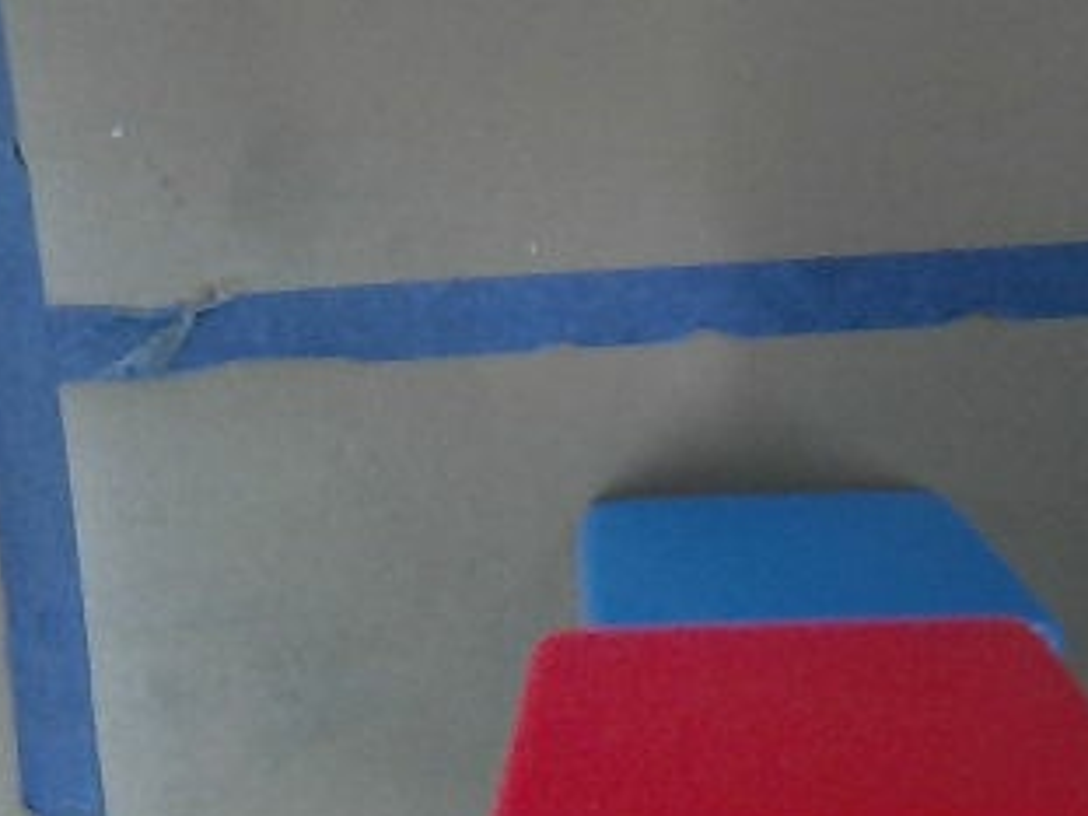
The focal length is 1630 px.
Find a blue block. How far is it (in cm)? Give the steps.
Pixel: (746, 562)
Edge pixels: (578, 549), (1011, 572)
Span in the image = sqrt((1011 - 578)^2 + (572 - 549)^2) = 434 px
True span: about 5.2 cm
Distance from the camera = focal length * true span / span in the image = 1630 * 5.2 / 434 = 19.5 cm
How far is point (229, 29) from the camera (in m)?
0.195
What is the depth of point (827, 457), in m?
0.211
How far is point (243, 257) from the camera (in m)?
0.200
